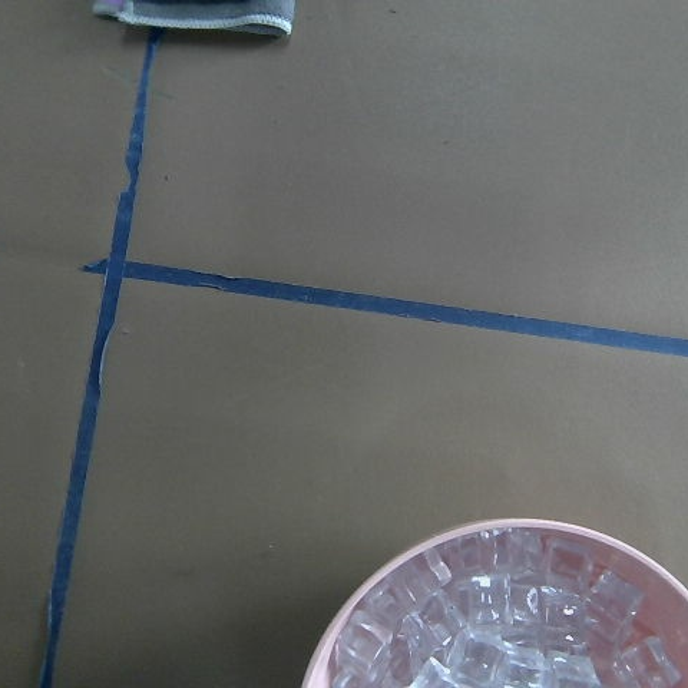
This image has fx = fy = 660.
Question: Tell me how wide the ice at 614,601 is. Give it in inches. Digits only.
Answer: 1.0

